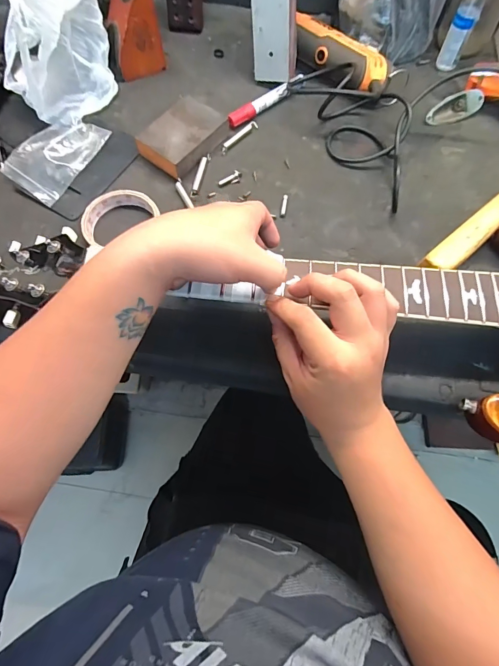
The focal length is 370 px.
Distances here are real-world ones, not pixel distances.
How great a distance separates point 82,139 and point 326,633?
0.575m

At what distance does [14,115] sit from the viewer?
19.70 inches

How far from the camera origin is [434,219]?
44.8 cm

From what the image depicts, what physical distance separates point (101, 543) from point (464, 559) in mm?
965

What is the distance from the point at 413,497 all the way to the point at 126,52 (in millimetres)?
630

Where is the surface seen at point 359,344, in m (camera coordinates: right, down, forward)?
(0.086, 0.009, 0.288)

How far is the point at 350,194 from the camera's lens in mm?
458

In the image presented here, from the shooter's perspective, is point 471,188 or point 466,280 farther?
point 471,188

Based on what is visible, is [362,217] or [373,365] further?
[362,217]

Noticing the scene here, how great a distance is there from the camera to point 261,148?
48.5cm

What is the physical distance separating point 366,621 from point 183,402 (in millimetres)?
843

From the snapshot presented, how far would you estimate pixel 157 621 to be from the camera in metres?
0.245

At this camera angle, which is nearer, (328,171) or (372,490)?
(372,490)

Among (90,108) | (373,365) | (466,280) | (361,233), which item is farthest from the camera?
(90,108)

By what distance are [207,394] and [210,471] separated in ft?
1.863

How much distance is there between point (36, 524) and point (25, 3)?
101.4cm

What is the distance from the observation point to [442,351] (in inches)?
15.33

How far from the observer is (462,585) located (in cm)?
28.0

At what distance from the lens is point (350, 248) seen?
432mm

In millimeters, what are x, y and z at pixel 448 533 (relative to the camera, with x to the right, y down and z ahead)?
(162, 163, 298)

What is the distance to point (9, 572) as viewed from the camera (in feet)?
0.912

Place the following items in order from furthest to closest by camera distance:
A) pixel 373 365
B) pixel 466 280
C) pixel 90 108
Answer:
1. pixel 90 108
2. pixel 466 280
3. pixel 373 365

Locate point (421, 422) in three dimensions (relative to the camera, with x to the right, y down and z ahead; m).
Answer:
(0.499, 0.260, 1.065)
